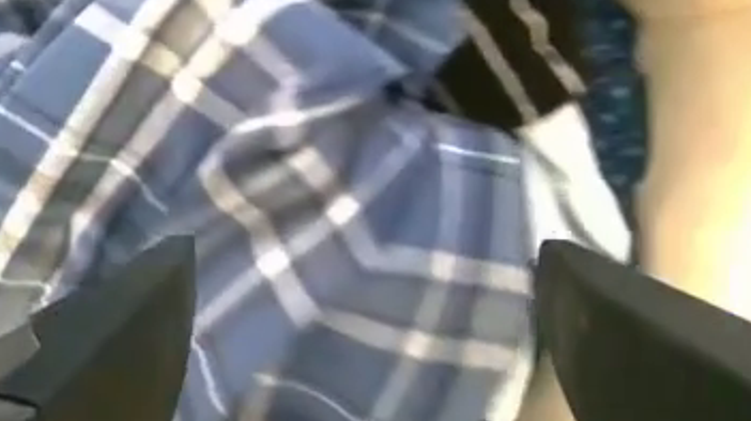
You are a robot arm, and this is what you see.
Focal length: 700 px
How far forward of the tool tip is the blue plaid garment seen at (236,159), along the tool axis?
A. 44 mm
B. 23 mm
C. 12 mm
A

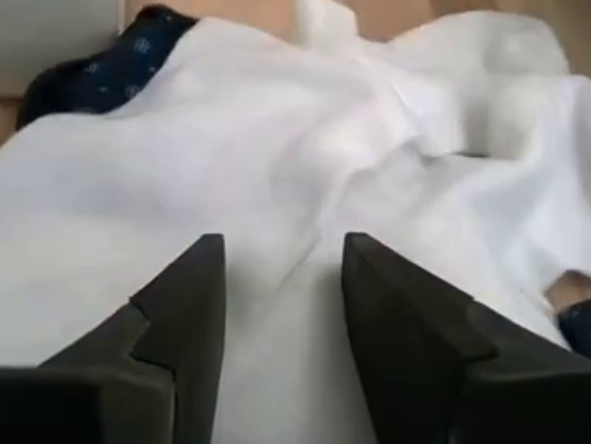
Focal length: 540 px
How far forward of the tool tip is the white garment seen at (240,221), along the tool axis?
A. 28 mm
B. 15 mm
B

